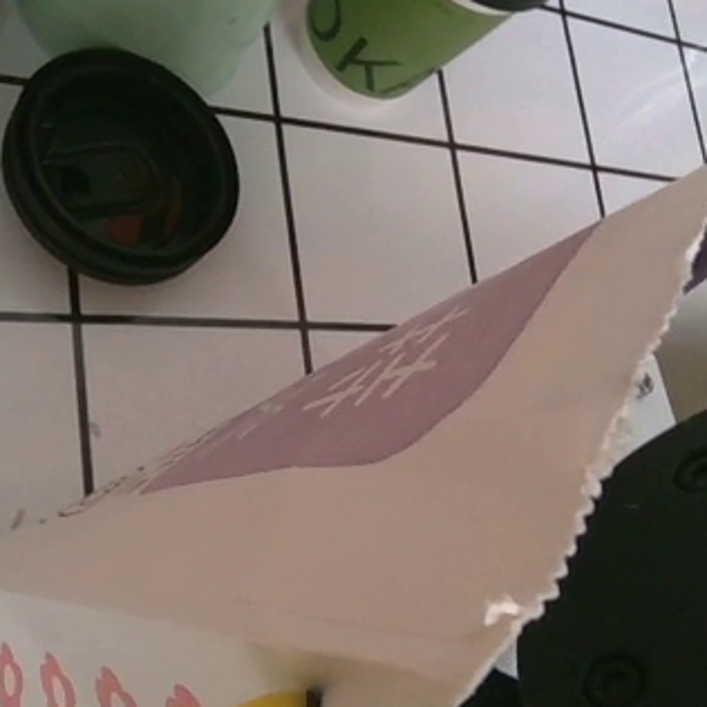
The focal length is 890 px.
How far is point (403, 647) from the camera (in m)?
0.074
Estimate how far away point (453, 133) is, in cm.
45.8
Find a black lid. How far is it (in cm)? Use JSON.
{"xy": [117, 162], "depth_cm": 34.6}
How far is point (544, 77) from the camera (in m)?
0.499
